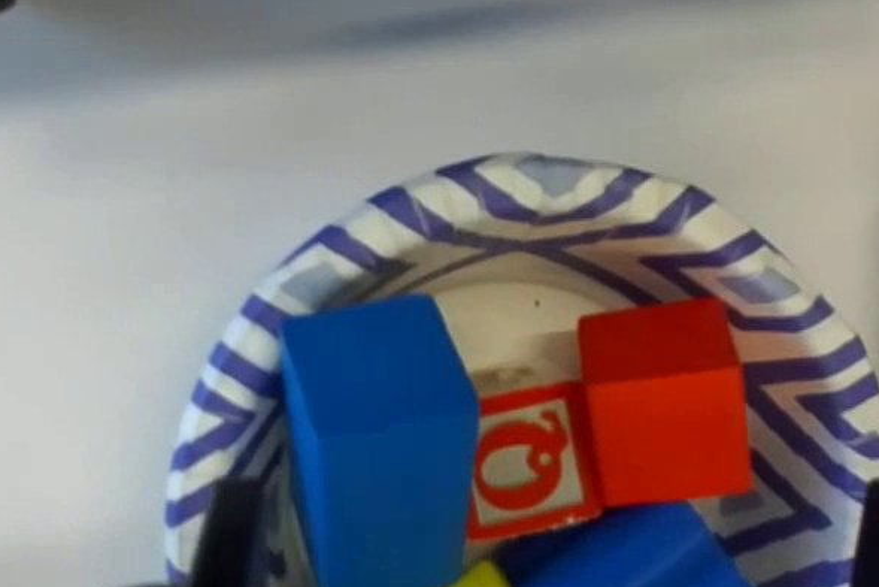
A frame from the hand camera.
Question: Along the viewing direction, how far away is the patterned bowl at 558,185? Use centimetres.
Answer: 22.5 cm from the camera.

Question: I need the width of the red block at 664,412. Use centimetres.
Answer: roughly 3.4 cm

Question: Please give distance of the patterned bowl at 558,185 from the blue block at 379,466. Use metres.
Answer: My estimate is 0.069 m.

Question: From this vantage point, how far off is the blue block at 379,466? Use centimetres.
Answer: 21.3 cm or so.

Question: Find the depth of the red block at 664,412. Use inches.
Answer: Roughly 9.2 in.

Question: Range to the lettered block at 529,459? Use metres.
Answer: 0.240 m from the camera.

